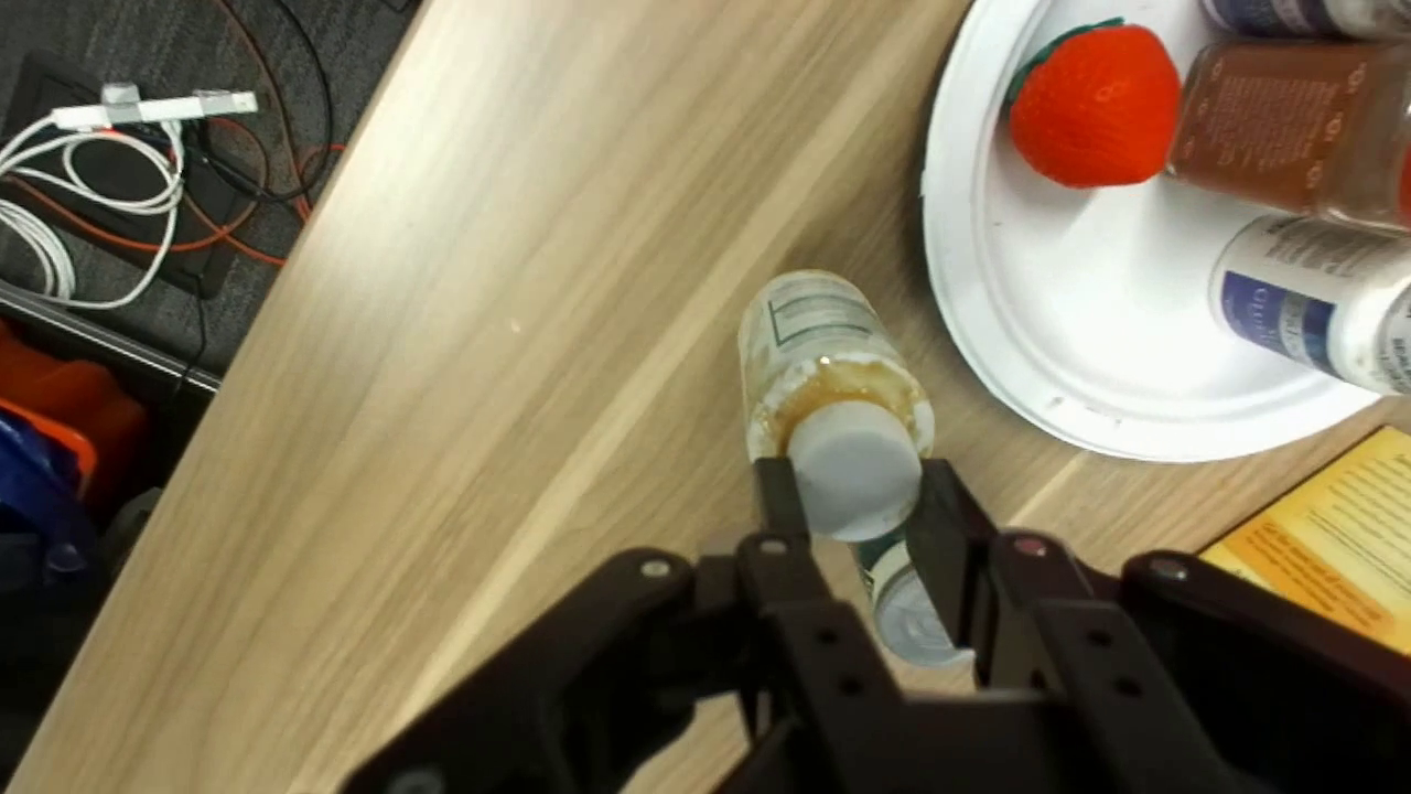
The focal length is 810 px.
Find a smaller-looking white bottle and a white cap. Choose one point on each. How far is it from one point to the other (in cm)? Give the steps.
Smaller-looking white bottle: pixel (840, 415), depth ≈ 16.6 cm
White cap: pixel (854, 455), depth ≈ 16.3 cm
Difference across the image ≈ 0.9 cm
Depth difference = 16.6 - 16.3 = 0.3 cm
Total distance = √(difference across the image² + depth difference²) = √(0.9² + 0.3²) = 0.9 cm
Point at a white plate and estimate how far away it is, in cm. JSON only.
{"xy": [1070, 268], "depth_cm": 28.6}
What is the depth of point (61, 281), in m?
1.315
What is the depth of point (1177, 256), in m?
0.287
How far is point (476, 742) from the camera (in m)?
0.086
